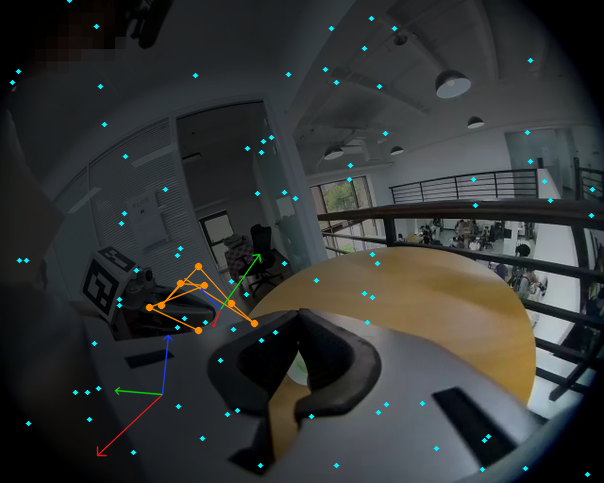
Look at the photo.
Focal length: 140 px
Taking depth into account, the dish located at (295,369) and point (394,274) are 48.0 cm apart.
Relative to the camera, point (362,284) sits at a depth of 52.7 cm.
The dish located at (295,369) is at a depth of 27.1 cm.
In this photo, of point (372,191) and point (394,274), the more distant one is point (372,191).
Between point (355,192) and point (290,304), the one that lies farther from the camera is point (355,192).
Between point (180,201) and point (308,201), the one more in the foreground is point (180,201).
